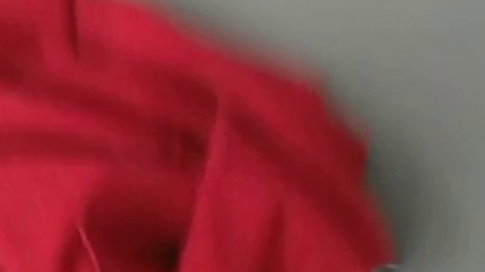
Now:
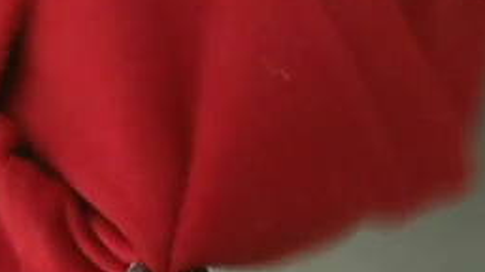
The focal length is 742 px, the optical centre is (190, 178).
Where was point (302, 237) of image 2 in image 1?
moved
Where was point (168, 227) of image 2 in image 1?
moved
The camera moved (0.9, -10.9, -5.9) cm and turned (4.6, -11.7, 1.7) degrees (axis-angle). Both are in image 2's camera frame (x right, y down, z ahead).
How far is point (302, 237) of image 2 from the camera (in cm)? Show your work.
Same point in image 1: it moved, so can't triangulate
Depth ≈ 16.8 cm
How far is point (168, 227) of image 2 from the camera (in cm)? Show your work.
Same point in image 1: it moved, so can't triangulate
Depth ≈ 14.8 cm
